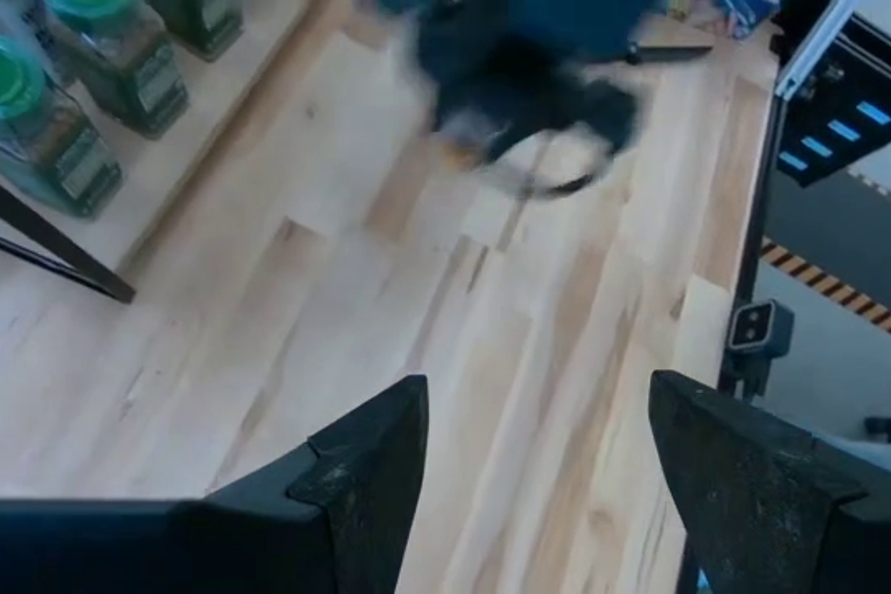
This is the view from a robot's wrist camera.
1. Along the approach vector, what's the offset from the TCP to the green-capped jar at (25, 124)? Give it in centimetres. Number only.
15.8
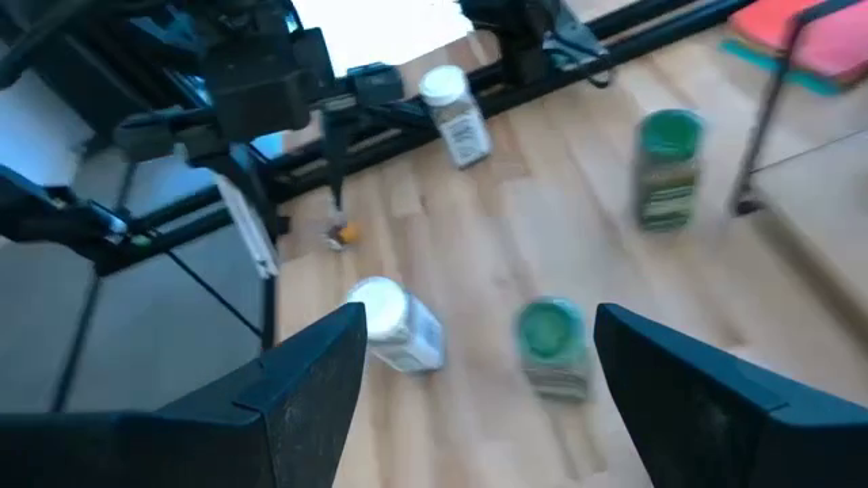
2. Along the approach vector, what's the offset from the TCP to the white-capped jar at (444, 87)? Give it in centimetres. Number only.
35.9
